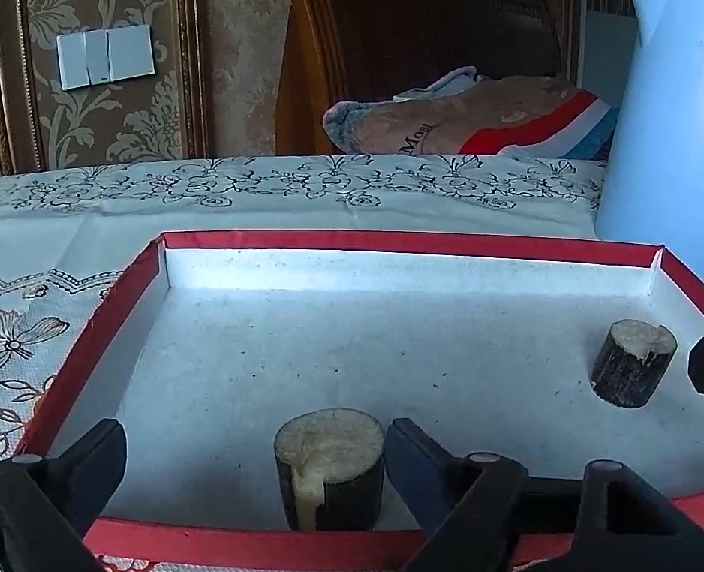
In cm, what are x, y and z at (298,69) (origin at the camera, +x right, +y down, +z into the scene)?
(-10.0, -44.8, 110.7)

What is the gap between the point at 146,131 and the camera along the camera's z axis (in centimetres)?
89.8

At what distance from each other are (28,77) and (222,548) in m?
0.79

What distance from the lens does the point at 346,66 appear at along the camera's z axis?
1.14m

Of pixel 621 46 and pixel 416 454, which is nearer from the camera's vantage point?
pixel 416 454

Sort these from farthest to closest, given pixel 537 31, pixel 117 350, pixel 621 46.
pixel 621 46 > pixel 537 31 > pixel 117 350

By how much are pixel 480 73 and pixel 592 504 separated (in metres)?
1.79

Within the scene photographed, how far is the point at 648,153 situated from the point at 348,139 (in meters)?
0.78

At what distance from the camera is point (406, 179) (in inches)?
20.16

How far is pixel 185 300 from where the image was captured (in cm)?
29.8

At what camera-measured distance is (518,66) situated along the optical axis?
197.1 cm

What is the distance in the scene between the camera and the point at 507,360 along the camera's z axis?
26.7 centimetres

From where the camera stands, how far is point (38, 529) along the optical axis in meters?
0.07

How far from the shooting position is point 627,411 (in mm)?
236

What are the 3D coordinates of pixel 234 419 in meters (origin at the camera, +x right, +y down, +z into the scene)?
(-0.047, 0.054, 0.222)

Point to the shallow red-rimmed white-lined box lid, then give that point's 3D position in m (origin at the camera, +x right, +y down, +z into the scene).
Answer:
(142, 306), at (-0.105, 0.010, 0.270)

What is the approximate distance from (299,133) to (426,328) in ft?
3.10

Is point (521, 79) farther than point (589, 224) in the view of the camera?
Yes
